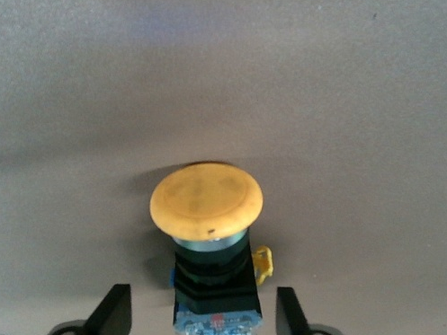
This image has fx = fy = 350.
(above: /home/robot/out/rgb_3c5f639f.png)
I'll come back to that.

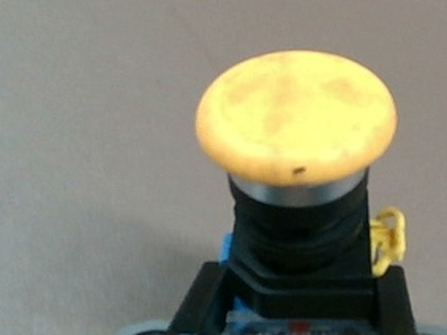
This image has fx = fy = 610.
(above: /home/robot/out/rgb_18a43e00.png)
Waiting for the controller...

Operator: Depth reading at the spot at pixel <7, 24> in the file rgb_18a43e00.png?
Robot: 265 millimeters
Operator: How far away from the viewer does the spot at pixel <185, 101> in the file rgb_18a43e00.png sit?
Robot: 234 millimeters
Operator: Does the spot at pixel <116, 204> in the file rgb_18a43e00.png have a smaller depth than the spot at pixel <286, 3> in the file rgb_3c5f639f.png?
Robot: nope
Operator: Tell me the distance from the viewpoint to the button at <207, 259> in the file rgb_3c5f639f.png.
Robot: 121 millimeters
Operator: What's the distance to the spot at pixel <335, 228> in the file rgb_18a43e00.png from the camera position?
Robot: 131 millimeters
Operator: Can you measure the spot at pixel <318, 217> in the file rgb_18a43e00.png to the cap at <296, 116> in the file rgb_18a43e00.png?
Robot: 22 millimeters
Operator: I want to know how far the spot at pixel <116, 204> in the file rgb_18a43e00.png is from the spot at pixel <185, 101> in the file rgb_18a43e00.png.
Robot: 48 millimeters
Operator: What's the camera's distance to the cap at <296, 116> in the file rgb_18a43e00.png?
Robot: 119 millimeters
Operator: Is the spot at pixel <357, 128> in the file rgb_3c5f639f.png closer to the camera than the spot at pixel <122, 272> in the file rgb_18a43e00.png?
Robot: yep
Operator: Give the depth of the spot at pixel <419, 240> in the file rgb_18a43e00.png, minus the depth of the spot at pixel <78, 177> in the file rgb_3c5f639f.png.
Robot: 56 millimeters
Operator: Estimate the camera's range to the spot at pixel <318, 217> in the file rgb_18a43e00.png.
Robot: 126 millimeters
